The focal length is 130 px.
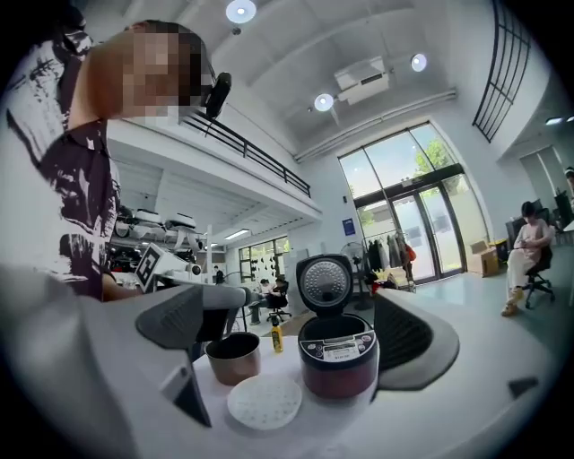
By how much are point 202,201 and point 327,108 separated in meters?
3.971

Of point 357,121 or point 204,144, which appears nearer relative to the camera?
point 204,144

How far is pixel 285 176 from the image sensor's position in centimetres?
346.6

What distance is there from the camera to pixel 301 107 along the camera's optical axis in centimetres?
351.0

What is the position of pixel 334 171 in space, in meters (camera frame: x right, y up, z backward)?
(1.633, 1.798, -4.143)

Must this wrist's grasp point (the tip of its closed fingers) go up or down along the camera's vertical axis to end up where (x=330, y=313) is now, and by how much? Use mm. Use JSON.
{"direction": "down", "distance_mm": 356}

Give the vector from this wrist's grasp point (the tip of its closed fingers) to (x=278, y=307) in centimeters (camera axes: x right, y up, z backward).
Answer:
(-17.8, -214.4, -320.3)

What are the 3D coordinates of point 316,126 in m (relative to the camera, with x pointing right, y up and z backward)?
(1.124, 3.636, -4.244)

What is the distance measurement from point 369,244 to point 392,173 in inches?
87.08

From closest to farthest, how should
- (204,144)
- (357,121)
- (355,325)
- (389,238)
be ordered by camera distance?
(355,325)
(204,144)
(389,238)
(357,121)

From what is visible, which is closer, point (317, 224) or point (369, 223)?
point (369, 223)

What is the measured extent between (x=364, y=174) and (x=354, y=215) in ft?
4.562

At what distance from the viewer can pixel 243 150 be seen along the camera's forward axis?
7.960 ft

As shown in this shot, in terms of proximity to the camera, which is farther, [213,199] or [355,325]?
[213,199]

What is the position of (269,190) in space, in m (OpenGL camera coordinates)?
(-0.290, 0.653, -2.419)

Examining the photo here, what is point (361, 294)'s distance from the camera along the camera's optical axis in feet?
8.617

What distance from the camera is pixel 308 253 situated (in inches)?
153.38

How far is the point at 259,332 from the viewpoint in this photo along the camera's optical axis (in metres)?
2.567

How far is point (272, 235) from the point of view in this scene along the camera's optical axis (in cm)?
532.9

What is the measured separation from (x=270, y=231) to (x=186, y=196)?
3466mm

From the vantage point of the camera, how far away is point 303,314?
10.362 ft

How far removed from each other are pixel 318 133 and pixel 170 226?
17.505 ft

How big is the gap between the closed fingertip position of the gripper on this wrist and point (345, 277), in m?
0.585

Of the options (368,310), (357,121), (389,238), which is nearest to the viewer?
(368,310)

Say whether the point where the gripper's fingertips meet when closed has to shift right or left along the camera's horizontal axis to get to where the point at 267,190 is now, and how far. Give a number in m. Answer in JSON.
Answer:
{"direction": "left", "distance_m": 0.311}

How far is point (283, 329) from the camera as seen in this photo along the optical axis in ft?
7.756

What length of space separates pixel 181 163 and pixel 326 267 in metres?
1.793
